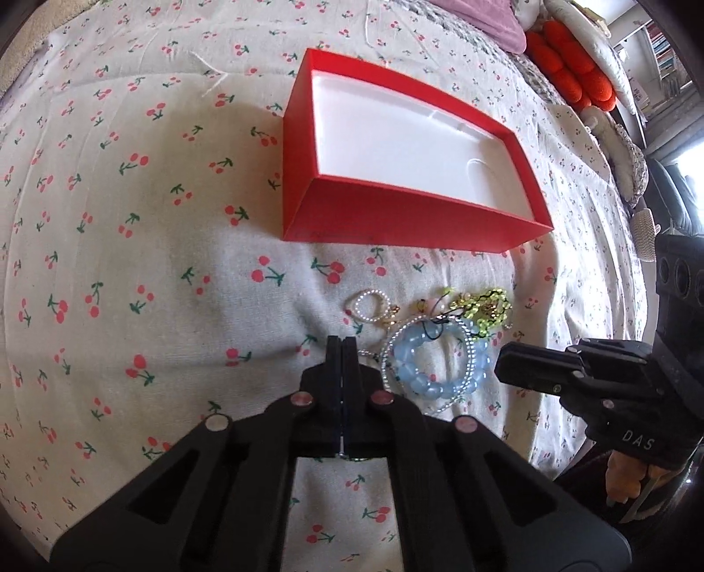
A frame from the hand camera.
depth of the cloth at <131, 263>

Approximately 0.099 metres

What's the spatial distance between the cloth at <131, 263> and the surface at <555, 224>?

Approximately 0.357 metres

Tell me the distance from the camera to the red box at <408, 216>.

Approximately 0.119 metres

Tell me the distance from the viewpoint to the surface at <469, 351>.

Approximately 0.164 metres

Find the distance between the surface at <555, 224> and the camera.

Approximately 0.223 metres

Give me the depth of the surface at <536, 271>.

Approximately 0.200 metres

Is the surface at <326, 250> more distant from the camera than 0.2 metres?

No

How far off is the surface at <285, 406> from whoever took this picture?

Approximately 0.074 metres

